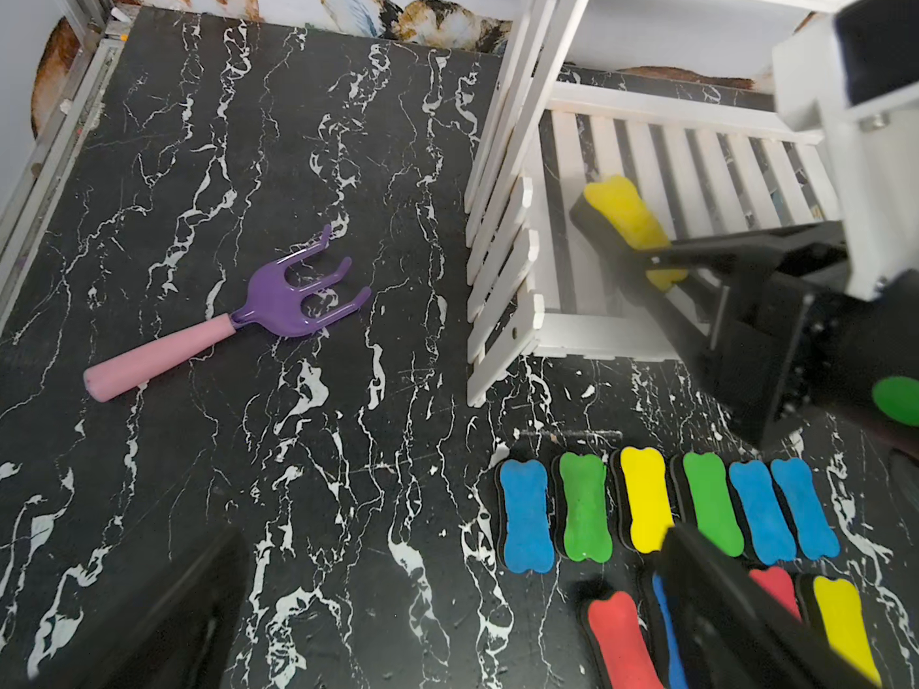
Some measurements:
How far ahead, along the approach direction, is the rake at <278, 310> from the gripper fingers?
Something like 260 mm.
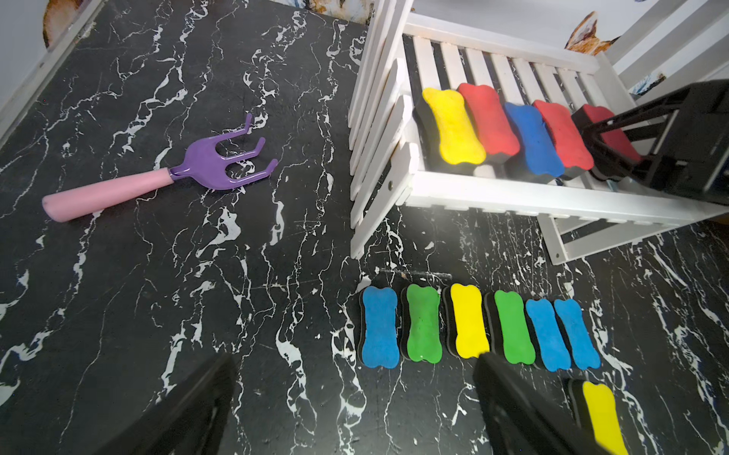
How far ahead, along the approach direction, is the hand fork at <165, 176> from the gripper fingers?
Something like 202 mm.
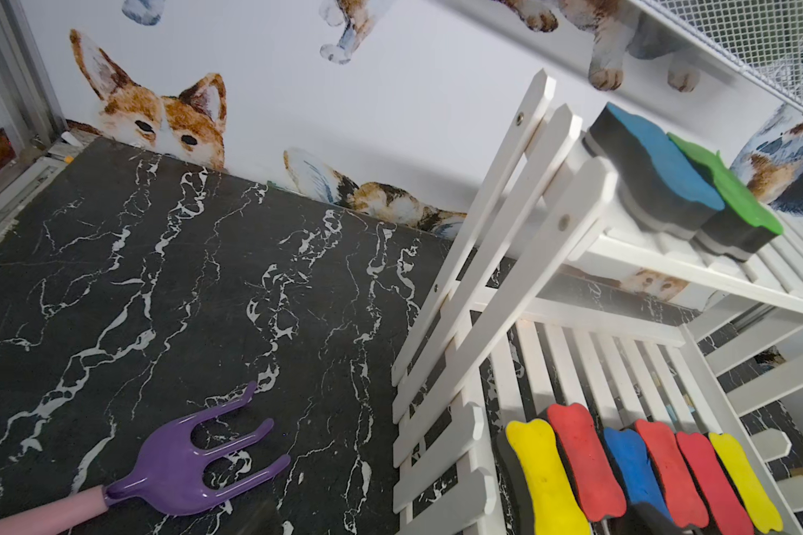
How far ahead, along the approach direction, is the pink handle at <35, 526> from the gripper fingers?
Something like 81 mm.
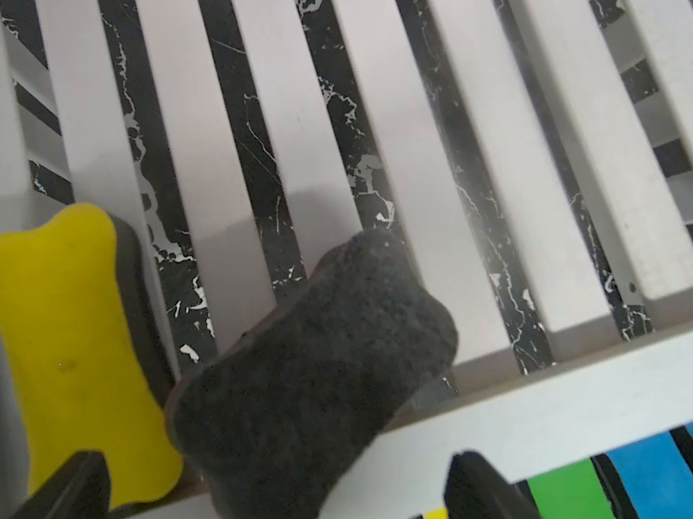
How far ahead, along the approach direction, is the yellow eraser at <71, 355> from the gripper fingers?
Something like 25 mm.
